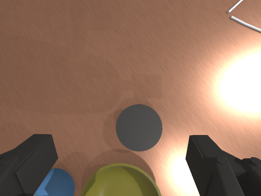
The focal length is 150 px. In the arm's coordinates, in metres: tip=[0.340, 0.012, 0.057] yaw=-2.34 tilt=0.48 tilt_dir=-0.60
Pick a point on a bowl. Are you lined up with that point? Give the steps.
Bowl: at (120, 188)
Going straight down, the gripper lands at: (135, 130)
Error right in the image ≈ -0.022 m
Error up in the image ≈ -0.079 m
Image right, in the arm's axes = (cos(yaw), sin(yaw)) = (cos(-2.34), sin(-2.34)) = (-0.696, -0.718)
Image up, in the arm's axes = (-sin(yaw), cos(yaw)) = (0.718, -0.696)
Move = error right × image right + error up × image up = -0.022 × (-0.696, -0.718) + (-0.079) × (0.718, -0.696) = (-0.041, 0.071) m
Goal = tip + move = (0.340, 0.012) + (-0.041, 0.071) = (0.299, 0.083) m
Length of the move = √((-0.041)² + 0.071²) = 0.082 m
Lined up (within 0.02 m)? 0.082 ≥ 0.02, so no
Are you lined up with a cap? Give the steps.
Cap: at (139, 127)
Going straight down, the gripper lands at: (135, 130)
Error right in the image ≈ 0.003 m
Error up in the image ≈ 0.003 m
Image right, in the arm's axes = (cos(yaw), sin(yaw)) = (cos(-2.34), sin(-2.34)) = (-0.696, -0.718)
Image up, in the arm's axes = (-sin(yaw), cos(yaw)) = (0.718, -0.696)
Move = error right × image right + error up × image up = 0.003 × (-0.696, -0.718) + 0.003 × (0.718, -0.696) = (0.000, -0.004) m
Goal = tip + move = (0.340, 0.012) + (0.000, -0.004) = (0.340, 0.008) m
Length of the move = √(0.000² + (-0.004)²) = 0.004 m
Lined up (within 0.02 m)? 0.004 < 0.02, so yes
